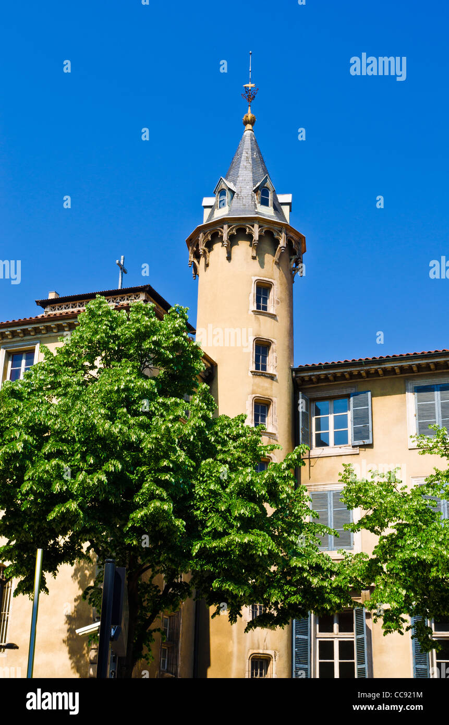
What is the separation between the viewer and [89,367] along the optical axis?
23.2 m

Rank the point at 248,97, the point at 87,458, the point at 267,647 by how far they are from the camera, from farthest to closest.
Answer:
the point at 248,97
the point at 267,647
the point at 87,458

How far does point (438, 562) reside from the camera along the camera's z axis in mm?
19141

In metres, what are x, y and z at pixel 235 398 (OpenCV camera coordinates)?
(0.46, 1.51, 31.52)

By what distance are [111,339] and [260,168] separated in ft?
58.9

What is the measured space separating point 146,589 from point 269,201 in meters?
20.1

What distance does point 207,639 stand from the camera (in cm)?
2862

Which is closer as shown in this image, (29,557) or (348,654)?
(29,557)

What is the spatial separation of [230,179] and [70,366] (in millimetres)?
17597

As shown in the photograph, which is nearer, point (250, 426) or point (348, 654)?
point (250, 426)

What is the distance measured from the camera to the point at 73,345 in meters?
23.0

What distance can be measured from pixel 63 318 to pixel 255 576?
1369 cm

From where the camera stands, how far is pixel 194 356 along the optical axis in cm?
2331

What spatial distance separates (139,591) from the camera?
22.7 metres

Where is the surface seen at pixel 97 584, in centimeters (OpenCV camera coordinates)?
(-384, 672, 2283)

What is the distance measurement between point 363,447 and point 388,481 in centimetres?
889

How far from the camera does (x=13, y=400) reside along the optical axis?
65.4 ft

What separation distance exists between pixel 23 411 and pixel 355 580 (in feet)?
35.1

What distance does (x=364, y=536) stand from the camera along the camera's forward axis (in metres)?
29.7

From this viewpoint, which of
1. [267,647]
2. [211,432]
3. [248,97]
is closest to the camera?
[211,432]

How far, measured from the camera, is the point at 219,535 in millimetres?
20172

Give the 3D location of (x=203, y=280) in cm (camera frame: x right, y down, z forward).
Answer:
(-99, -377, 3484)

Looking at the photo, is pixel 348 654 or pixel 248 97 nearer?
pixel 348 654
